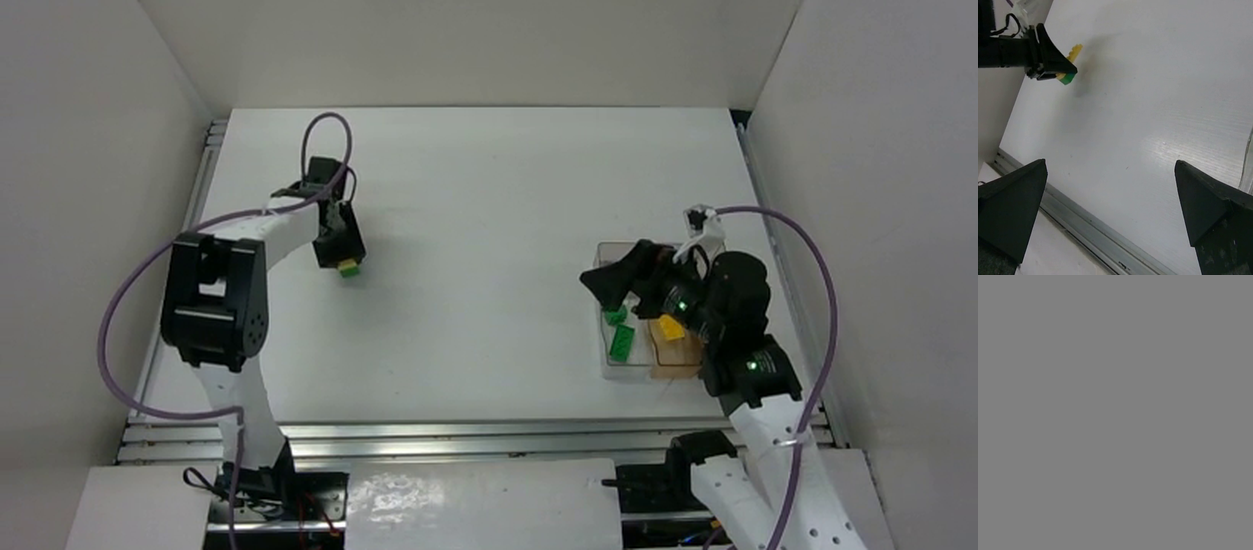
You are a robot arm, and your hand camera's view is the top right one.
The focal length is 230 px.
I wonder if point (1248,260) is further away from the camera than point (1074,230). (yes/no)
No.

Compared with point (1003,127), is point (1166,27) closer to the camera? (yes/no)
Yes.

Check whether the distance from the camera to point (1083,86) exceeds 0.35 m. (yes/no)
Yes.

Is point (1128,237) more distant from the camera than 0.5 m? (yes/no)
No.

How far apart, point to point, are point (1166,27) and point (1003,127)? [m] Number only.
0.669

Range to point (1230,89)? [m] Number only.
0.323

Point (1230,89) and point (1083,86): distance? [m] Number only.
0.342

